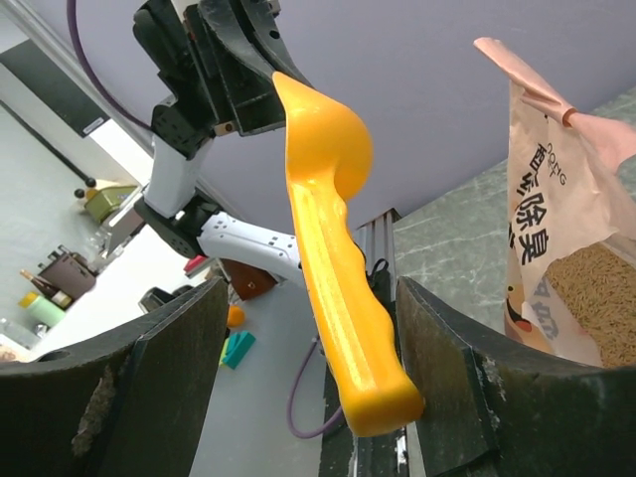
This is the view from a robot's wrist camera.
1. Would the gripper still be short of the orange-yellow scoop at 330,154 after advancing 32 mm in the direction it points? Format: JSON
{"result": true}
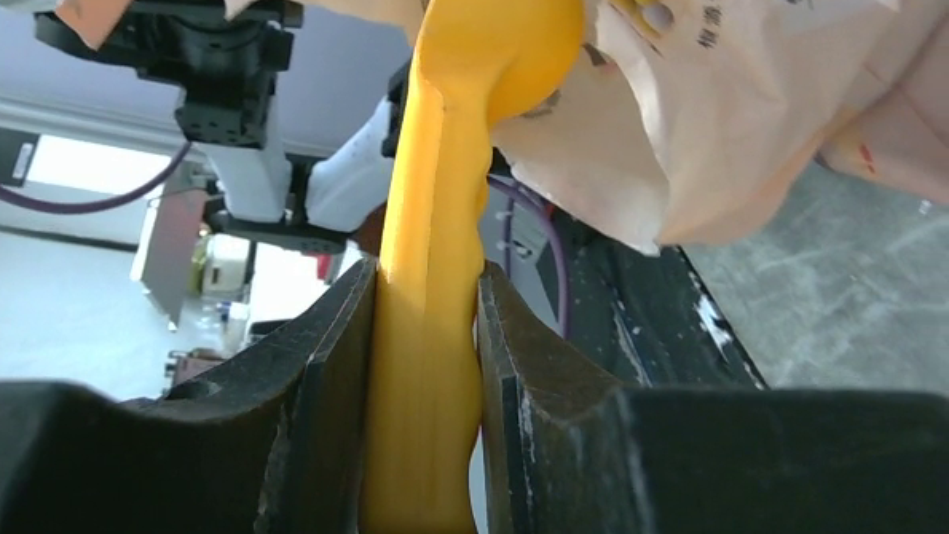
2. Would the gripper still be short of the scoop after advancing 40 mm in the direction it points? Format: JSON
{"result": true}
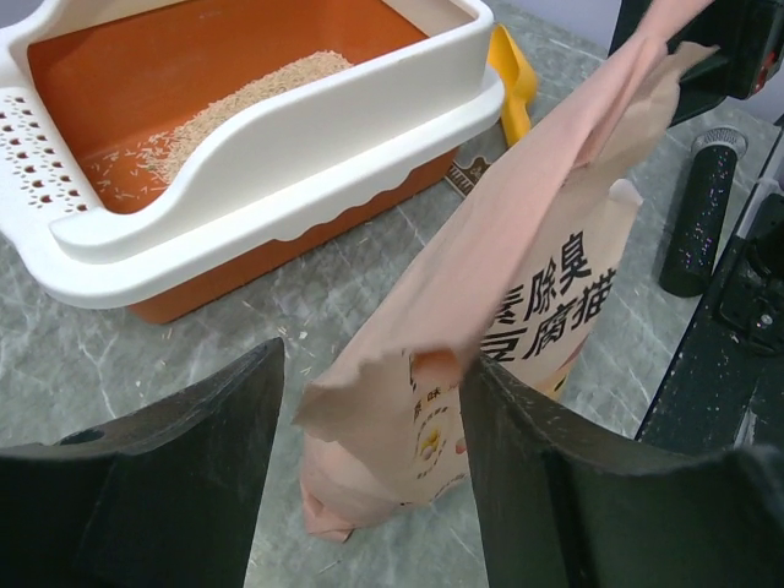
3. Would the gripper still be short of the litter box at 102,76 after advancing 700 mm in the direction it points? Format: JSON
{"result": false}
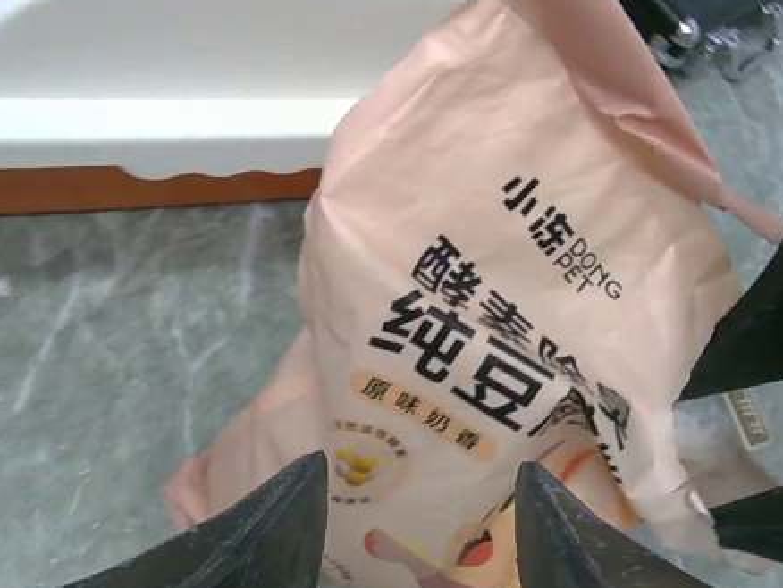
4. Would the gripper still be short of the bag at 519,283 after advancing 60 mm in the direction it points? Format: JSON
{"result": true}
